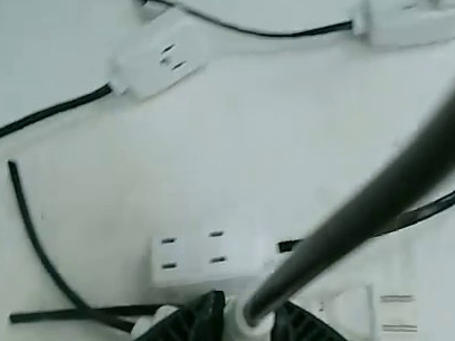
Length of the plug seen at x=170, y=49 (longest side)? 5 centimeters
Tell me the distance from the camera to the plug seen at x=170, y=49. 25 centimeters
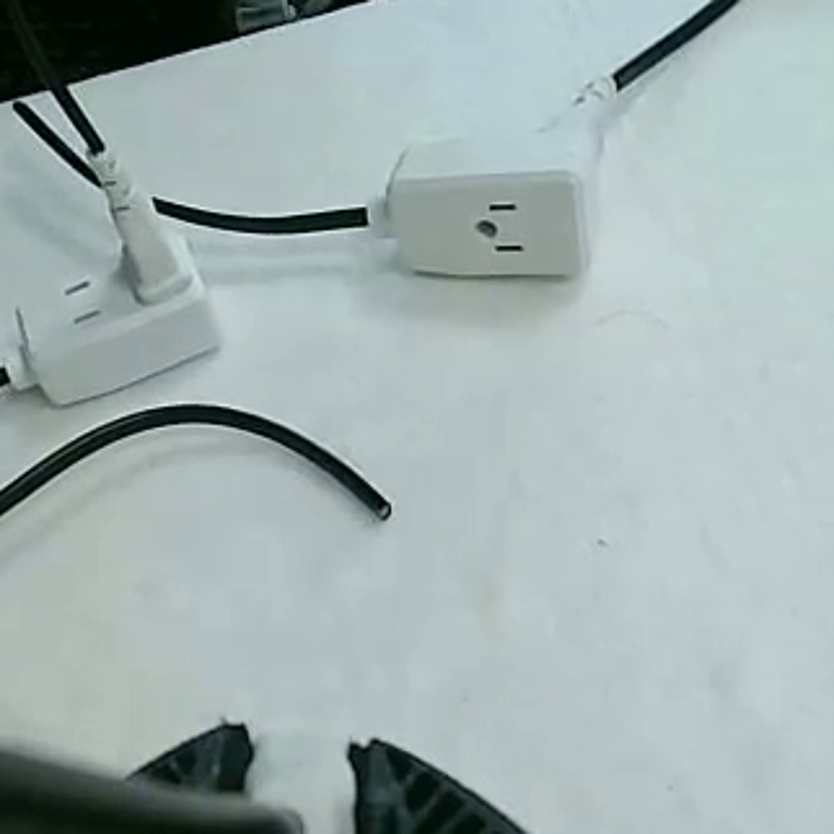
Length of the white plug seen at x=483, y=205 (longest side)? 5 centimeters
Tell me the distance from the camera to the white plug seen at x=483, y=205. 26 centimeters
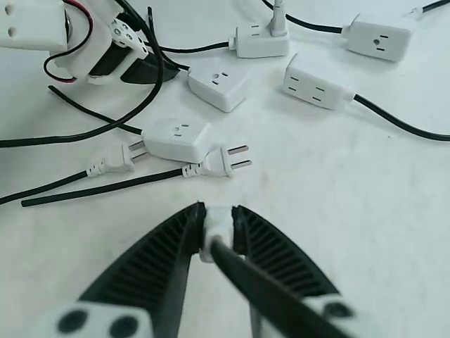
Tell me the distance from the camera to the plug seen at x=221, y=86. 26 centimeters
